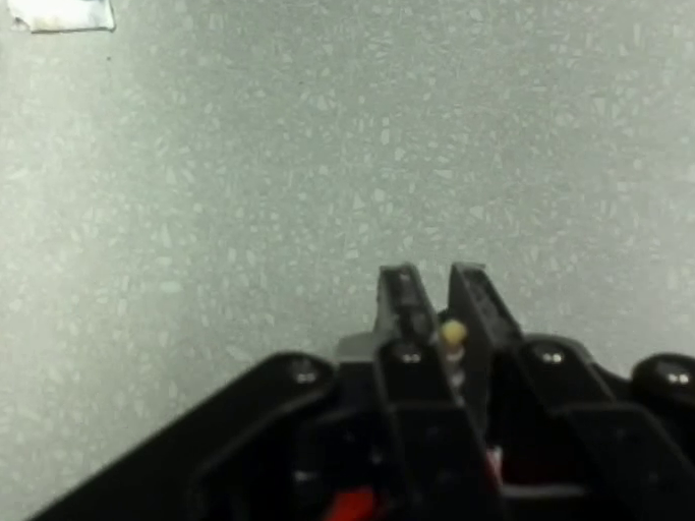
Operator: Please tell me the depth of pixel (524, 503) as seen from the camera. Tell me briefly.
Robot: Estimated at 9.8 centimeters.
Operator: How far away does pixel (302, 55) sit from the point where this was shot? Answer in a sentence.
Robot: It's roughly 29.2 centimeters from the lens.
Operator: Tell me how far it is between pixel (184, 254) and pixel (351, 219). Answer in a sentence.
Robot: That's roughly 6.7 centimeters.
Operator: depth from camera for pixel (351, 219)
Tell me briefly.
Robot: Close to 29.6 centimeters.
Operator: What's the depth to pixel (360, 55)? Tell me briefly.
Robot: Looks like 29.5 centimeters.
Operator: camera to pixel (184, 254) distance pls
Answer in a sentence.
Robot: Its depth is about 28.6 centimeters.
Operator: How far does the camera sit from pixel (580, 36)? Answer in a sentence.
Robot: Its depth is about 30.8 centimeters.
